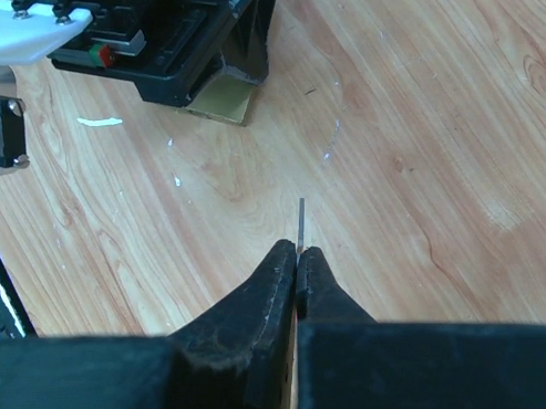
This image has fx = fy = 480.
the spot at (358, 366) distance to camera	3.3 centimetres
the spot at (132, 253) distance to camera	32.0 centimetres
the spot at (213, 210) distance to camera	30.8 centimetres
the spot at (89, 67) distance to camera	19.8 centimetres
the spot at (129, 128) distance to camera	32.7 centimetres
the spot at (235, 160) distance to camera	30.6 centimetres
